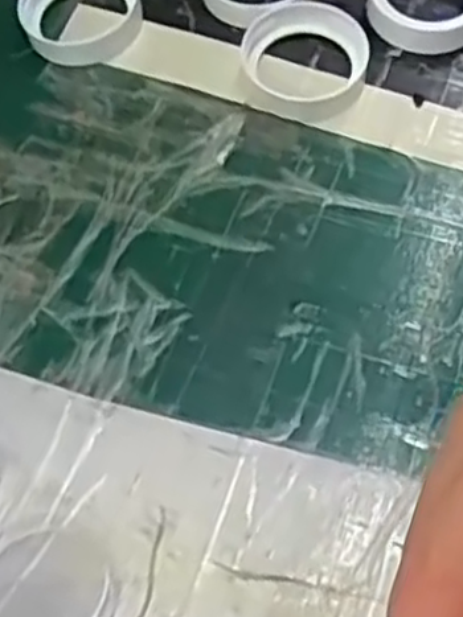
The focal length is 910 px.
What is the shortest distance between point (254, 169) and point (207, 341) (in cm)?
7.8

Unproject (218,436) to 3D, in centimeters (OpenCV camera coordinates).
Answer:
(-0.4, 4.5, 32.4)

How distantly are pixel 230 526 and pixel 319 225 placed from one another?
12.1cm

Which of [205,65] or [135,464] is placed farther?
[205,65]

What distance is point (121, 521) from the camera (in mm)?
314

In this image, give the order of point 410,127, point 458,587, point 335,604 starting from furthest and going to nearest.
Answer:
point 410,127 → point 335,604 → point 458,587

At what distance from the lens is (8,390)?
337 mm

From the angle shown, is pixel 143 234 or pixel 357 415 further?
pixel 143 234

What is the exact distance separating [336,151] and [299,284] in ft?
0.21

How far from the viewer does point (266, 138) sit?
0.38 metres

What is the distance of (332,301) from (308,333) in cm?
1.6

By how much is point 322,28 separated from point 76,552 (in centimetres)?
23.7

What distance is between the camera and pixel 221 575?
0.30 m

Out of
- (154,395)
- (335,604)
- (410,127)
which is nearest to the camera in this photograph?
(335,604)

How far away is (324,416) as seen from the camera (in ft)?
1.06

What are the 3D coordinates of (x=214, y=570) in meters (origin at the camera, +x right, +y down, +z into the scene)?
(-0.005, 0.085, 0.305)

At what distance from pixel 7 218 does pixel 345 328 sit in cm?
14.3

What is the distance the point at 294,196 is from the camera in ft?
1.19

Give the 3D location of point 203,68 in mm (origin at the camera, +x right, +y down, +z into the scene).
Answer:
(-12, -106, 390)

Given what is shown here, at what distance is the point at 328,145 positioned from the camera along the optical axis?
37.3cm

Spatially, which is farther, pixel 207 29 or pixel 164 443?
pixel 207 29

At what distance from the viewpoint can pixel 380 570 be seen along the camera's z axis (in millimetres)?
302

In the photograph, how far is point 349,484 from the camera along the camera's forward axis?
0.31 metres
